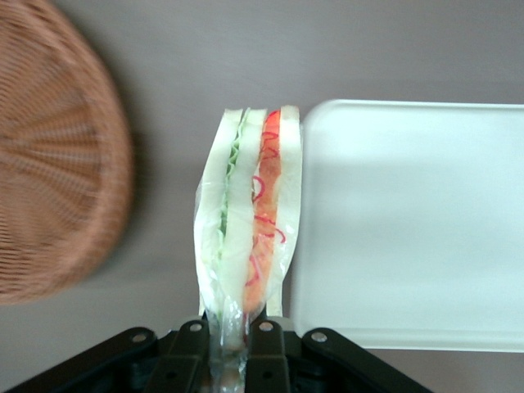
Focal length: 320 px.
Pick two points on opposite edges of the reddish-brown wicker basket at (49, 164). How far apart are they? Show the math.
Actual span: about 22.3 cm
Opposite edges: (67, 20), (67, 286)
Span in the image = 286 - 20 = 266 px
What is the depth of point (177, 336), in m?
0.112
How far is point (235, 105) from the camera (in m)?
0.298
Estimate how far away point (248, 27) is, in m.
0.280
